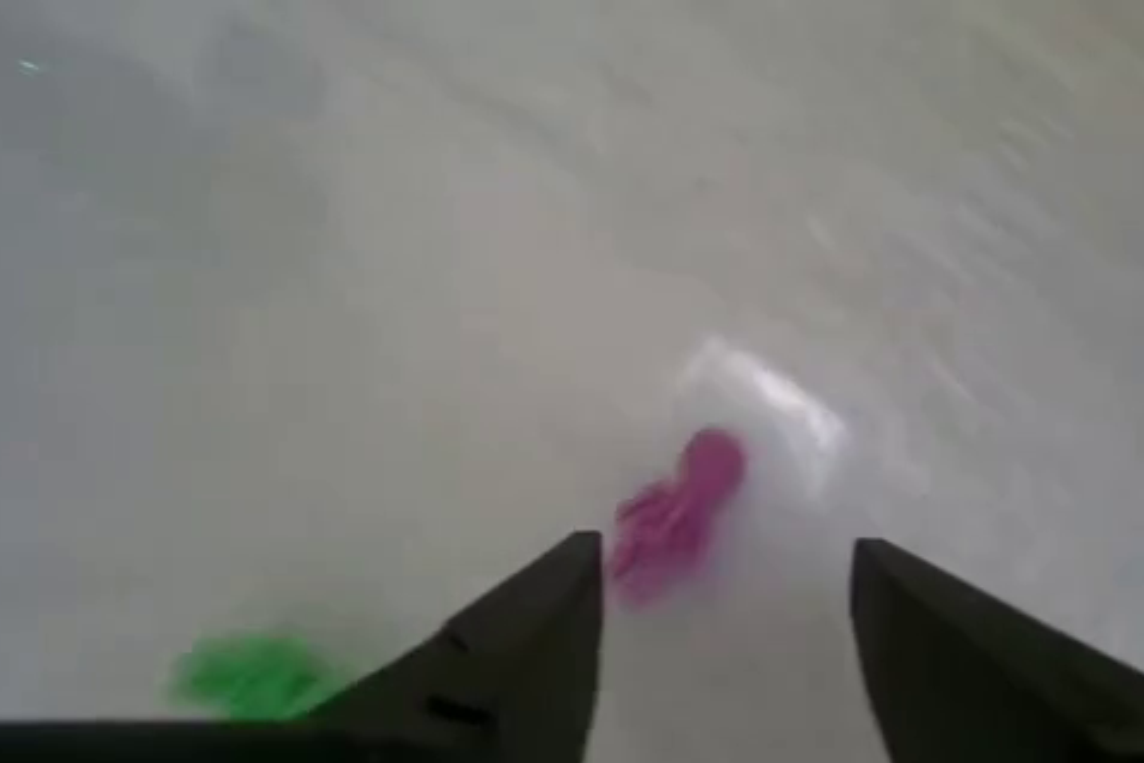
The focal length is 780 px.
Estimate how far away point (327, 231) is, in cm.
16.8
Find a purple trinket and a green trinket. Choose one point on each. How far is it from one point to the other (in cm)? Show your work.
Purple trinket: at (677, 519), depth ≈ 15.2 cm
Green trinket: at (248, 673), depth ≈ 14.5 cm
Difference across the image ≈ 8.5 cm
Depth difference = 15.2 − 14.5 = 0.7 cm
Distance = √(difference across the image² + depth difference²) = √(8.5² + 0.7²) = 8.5 cm
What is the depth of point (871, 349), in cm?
15.5
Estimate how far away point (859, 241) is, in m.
0.159
